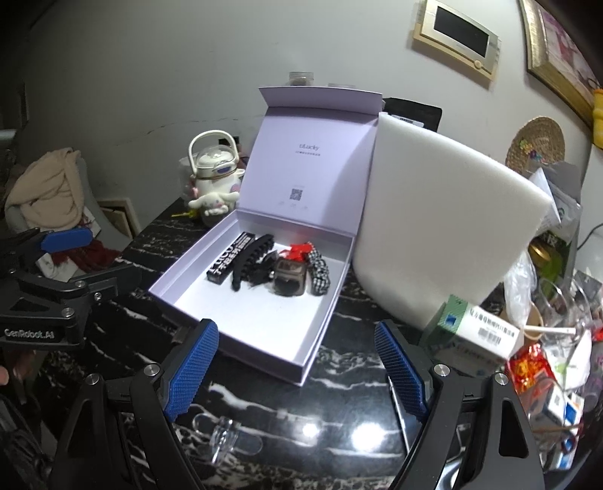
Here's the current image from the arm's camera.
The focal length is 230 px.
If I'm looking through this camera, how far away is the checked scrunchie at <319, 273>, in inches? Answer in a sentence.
The checked scrunchie at <319, 273> lies at roughly 12.8 in from the camera.

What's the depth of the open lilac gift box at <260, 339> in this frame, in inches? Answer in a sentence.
The distance from the camera to the open lilac gift box at <260, 339> is 11.0 in.

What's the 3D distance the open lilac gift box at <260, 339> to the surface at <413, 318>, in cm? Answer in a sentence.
The straight-line distance between the open lilac gift box at <260, 339> and the surface at <413, 318> is 20.9 cm.

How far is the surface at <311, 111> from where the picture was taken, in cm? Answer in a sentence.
The estimated depth of the surface at <311, 111> from the camera is 36.9 cm.

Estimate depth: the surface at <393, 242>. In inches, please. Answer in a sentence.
The camera sees the surface at <393, 242> at a depth of 11.1 in.

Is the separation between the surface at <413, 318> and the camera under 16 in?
Yes

